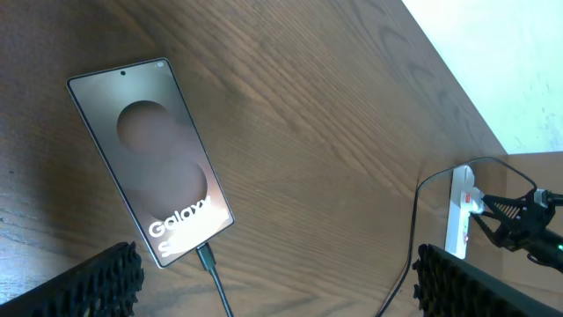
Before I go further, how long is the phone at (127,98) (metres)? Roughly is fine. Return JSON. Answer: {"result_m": 0.16}
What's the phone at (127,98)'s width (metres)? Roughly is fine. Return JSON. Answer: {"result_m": 0.08}
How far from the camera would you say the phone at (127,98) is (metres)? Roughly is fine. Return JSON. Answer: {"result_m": 0.22}
